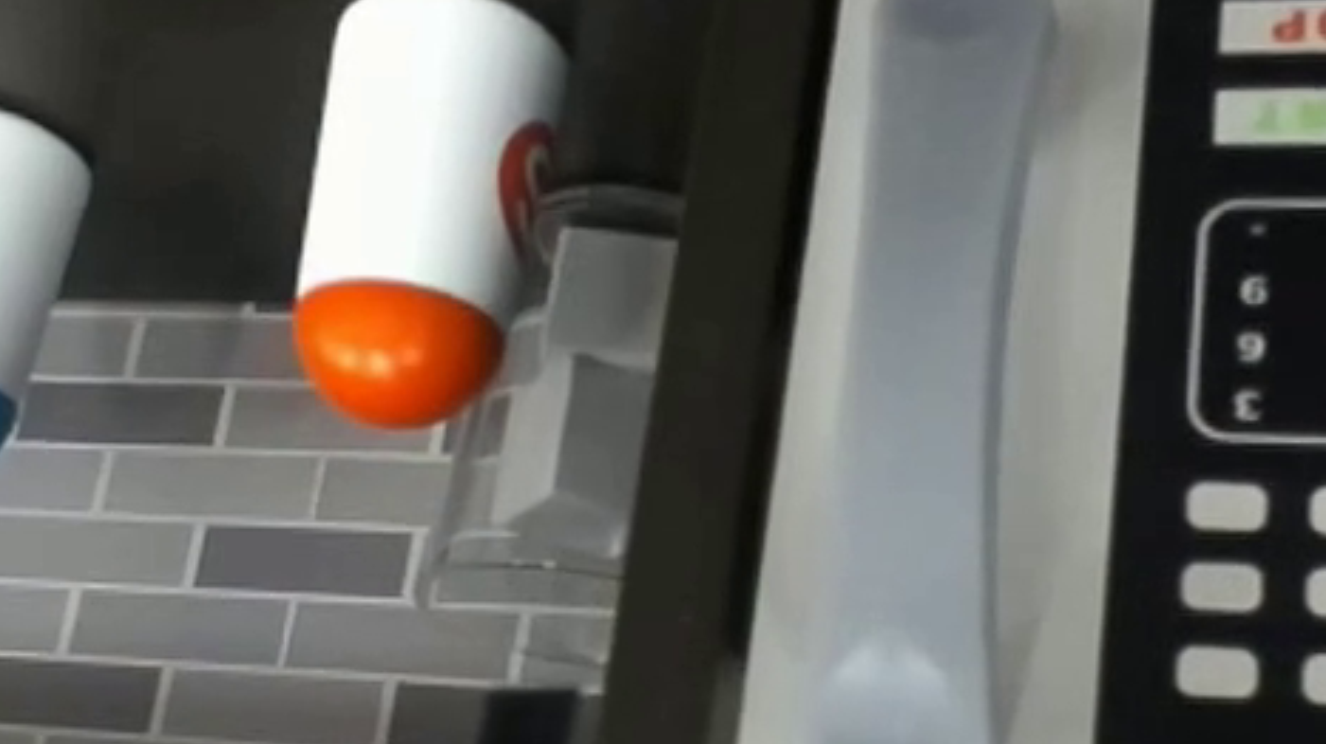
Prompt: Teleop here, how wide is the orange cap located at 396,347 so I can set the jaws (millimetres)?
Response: 27

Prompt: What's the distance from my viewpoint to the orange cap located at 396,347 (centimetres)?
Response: 27.3

